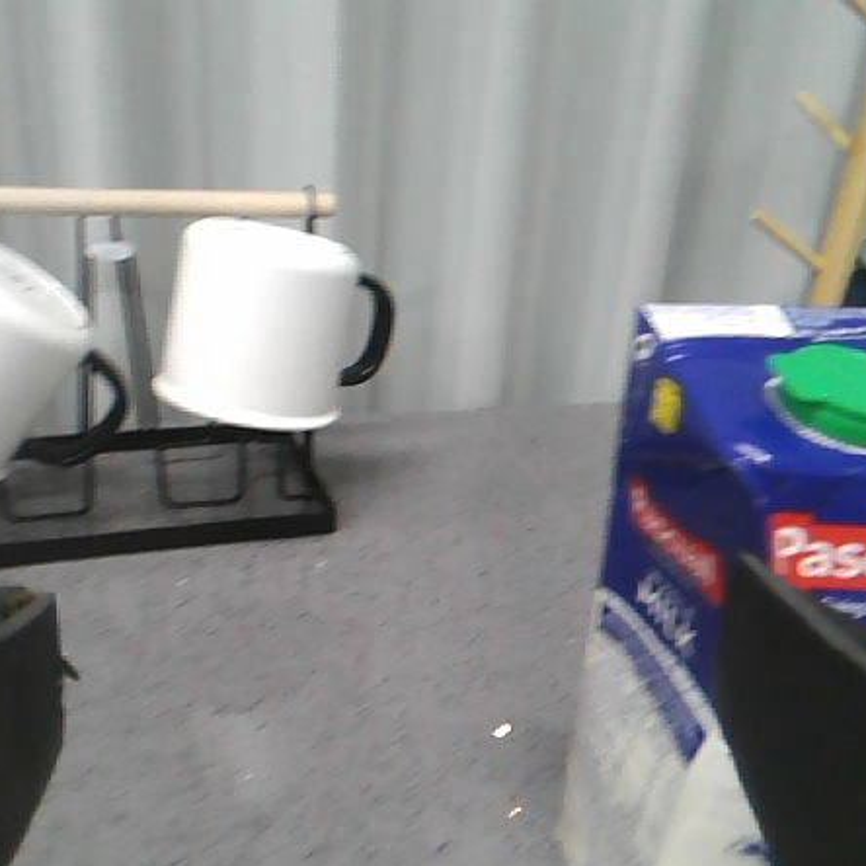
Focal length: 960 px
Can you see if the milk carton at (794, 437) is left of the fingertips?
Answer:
No
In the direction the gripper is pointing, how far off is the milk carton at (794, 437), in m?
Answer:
Roughly 0.108 meters
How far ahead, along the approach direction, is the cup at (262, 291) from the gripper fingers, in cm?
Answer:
Roughly 32.8 centimeters
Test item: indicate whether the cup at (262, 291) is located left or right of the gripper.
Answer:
Left
